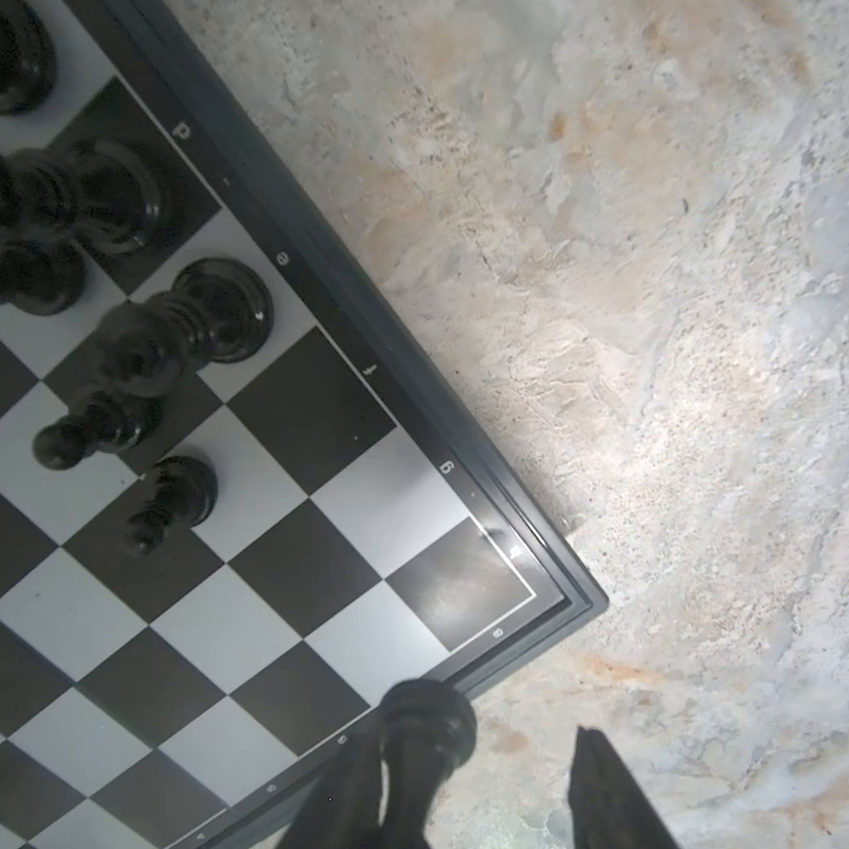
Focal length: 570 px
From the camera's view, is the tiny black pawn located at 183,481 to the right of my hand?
No.
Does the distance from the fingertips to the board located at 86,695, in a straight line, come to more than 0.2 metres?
No.
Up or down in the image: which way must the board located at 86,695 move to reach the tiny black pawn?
Up.
